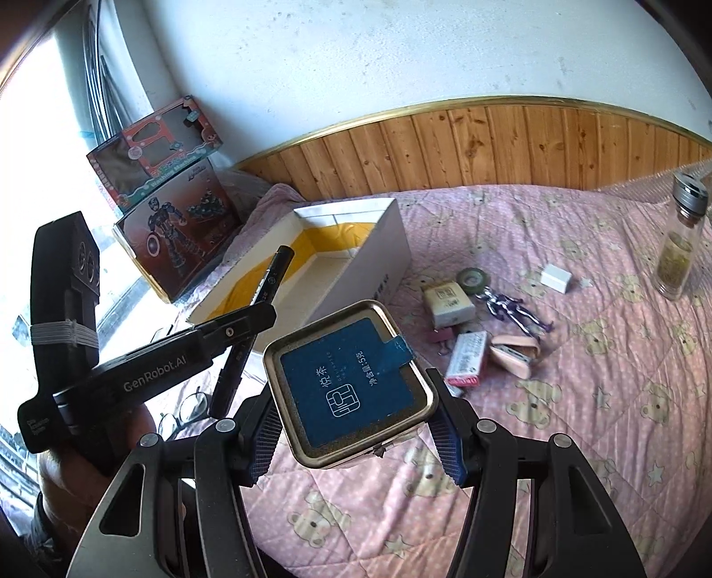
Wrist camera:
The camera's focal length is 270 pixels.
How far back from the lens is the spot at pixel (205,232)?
roughly 85.9 cm
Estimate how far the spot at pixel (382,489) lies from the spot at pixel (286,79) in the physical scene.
roughly 92.0 cm
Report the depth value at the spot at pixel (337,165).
roughly 74.0 cm
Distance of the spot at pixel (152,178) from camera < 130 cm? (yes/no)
yes
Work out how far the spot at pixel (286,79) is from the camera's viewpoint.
roughly 57.2 cm
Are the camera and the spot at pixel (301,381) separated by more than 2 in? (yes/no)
yes
